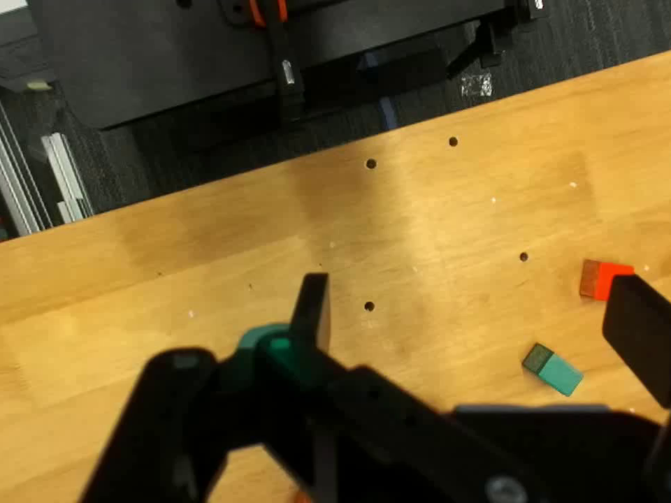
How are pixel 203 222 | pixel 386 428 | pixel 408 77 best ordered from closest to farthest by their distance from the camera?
1. pixel 386 428
2. pixel 203 222
3. pixel 408 77

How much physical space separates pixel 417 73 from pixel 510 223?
81.2cm

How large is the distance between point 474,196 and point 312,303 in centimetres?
38.4

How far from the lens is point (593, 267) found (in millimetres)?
486

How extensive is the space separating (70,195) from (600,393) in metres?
1.18

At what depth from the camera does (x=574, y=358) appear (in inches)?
19.64

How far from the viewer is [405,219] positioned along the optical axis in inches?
19.06

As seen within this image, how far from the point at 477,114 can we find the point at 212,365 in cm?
43.7

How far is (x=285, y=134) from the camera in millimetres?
1255

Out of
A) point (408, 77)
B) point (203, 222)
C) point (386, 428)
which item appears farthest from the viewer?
point (408, 77)

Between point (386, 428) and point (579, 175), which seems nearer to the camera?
point (386, 428)

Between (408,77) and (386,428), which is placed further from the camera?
(408,77)

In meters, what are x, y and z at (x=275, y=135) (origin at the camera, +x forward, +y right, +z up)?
(1.255, -0.144, 0.279)

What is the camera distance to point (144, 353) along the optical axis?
48.0 centimetres

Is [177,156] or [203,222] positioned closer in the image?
[203,222]

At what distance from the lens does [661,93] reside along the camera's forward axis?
1.605ft

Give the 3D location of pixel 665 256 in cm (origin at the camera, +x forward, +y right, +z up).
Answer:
(49.7, 33.7, -0.5)

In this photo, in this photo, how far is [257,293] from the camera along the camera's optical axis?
0.48 m

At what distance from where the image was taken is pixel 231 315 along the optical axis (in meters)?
0.48

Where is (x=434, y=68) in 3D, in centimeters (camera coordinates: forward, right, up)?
(119.8, 23.4, 43.4)

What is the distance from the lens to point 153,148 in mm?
1247

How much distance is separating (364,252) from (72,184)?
1.00 meters

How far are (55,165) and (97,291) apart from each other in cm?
90.7
